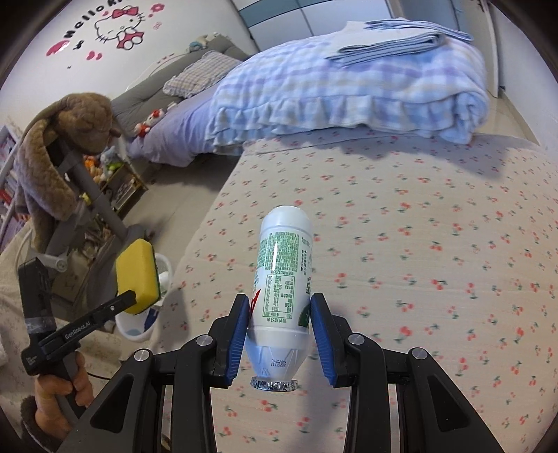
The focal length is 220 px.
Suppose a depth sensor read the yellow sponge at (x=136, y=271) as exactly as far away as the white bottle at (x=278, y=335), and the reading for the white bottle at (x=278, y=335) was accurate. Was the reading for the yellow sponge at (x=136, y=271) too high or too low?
too low
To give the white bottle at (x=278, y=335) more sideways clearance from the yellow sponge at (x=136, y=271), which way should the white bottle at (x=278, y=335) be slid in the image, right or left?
right
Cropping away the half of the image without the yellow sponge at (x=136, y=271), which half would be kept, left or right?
left
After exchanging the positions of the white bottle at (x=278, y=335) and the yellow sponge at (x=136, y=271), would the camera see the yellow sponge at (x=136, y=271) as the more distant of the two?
no
